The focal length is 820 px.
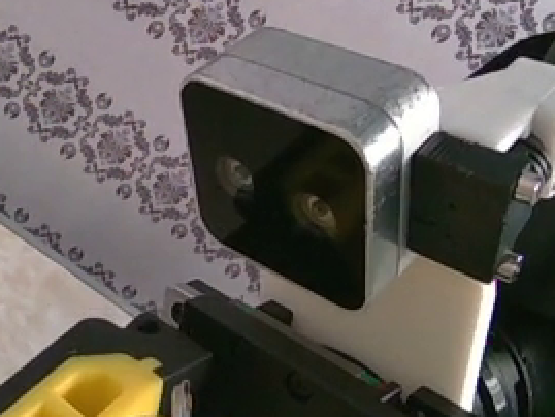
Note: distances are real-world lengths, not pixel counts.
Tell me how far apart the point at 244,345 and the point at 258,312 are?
0.65 inches

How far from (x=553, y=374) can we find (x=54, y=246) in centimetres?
55.9

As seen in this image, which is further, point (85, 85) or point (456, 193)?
point (85, 85)

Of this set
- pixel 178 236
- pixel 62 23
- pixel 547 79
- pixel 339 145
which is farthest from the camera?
pixel 178 236

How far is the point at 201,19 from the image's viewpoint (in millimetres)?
639

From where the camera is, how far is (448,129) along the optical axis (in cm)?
14.7

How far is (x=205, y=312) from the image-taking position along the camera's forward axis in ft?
0.594

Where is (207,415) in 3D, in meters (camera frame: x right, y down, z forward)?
(-0.016, 0.046, 0.183)

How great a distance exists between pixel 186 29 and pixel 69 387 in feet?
1.696

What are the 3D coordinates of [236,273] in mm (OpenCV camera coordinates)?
(-38, 57, 725)

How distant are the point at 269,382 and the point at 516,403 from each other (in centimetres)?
7.6

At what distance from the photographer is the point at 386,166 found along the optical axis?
13.9 centimetres

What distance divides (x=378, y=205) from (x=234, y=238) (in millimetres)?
40

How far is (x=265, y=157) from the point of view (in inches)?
5.88

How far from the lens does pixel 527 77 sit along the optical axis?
15.8cm

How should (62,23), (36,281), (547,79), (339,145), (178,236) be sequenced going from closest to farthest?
1. (339,145)
2. (547,79)
3. (36,281)
4. (62,23)
5. (178,236)

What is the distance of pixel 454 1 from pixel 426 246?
0.516 meters

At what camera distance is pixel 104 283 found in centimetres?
73.0

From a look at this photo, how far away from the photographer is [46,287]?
59.0 cm

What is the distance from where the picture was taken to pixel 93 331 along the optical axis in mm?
172

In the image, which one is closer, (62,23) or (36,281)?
(36,281)

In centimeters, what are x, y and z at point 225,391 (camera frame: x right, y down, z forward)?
(-1.2, 4.0, 17.9)

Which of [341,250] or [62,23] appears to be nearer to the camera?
[341,250]
